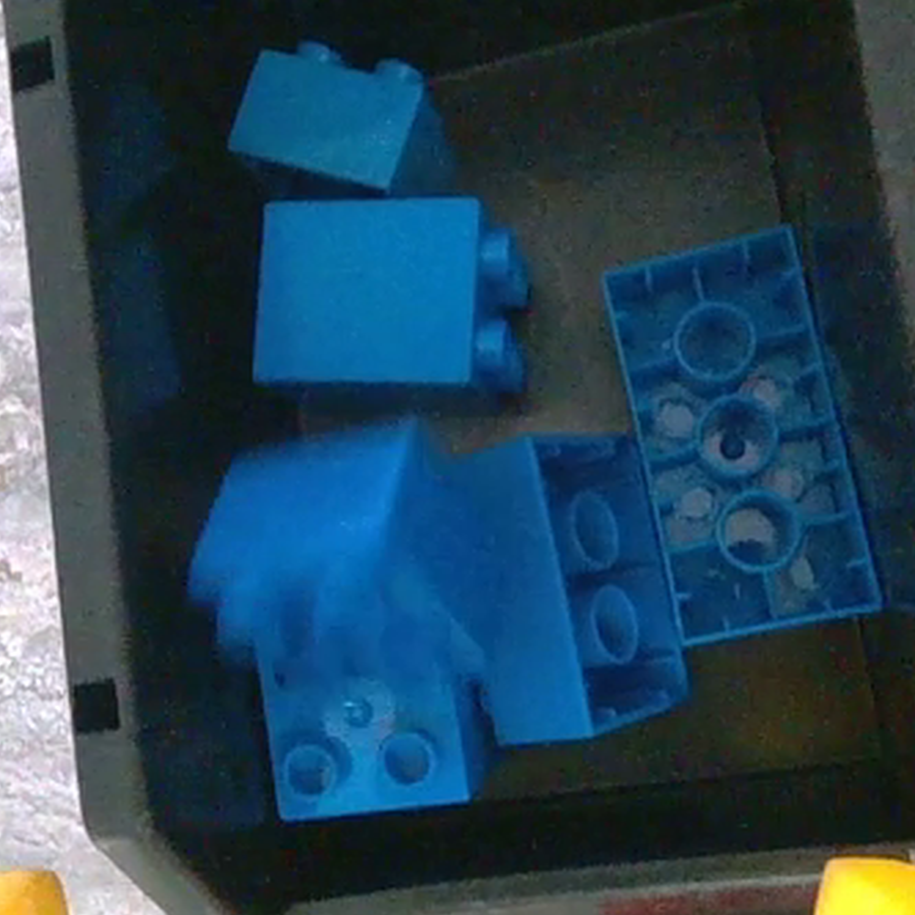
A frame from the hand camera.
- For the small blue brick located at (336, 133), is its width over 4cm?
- nope
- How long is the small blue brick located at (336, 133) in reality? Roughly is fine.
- approximately 4cm
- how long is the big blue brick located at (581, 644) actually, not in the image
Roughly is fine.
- approximately 5cm
